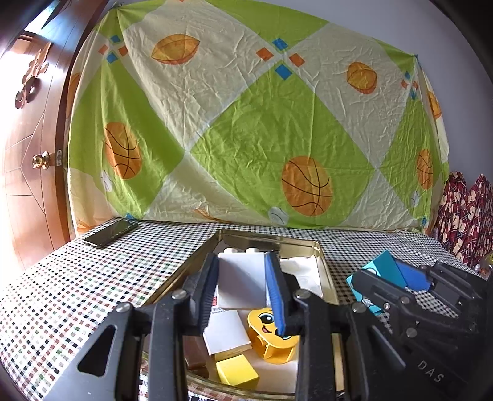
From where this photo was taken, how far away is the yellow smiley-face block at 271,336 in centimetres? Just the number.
14.4
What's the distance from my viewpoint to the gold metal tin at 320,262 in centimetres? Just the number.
27.7
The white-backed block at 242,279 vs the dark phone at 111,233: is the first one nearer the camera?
yes
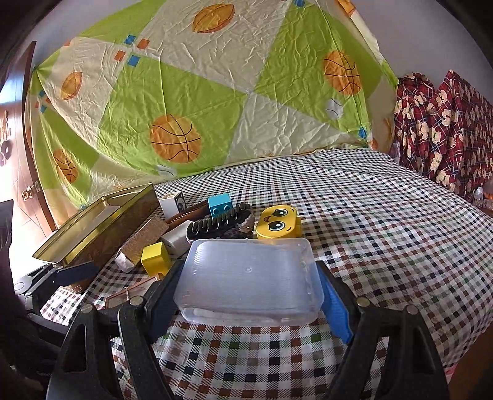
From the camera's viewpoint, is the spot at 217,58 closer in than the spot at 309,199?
no
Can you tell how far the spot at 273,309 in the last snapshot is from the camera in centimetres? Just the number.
8.3
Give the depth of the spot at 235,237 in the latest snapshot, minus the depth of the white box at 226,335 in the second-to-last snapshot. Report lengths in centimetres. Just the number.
4.0
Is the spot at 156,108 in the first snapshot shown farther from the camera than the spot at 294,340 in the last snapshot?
yes
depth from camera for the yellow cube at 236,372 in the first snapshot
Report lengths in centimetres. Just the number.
10.7
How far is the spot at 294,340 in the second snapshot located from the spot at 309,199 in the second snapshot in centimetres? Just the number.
21.9
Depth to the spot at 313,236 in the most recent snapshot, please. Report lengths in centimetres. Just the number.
20.1
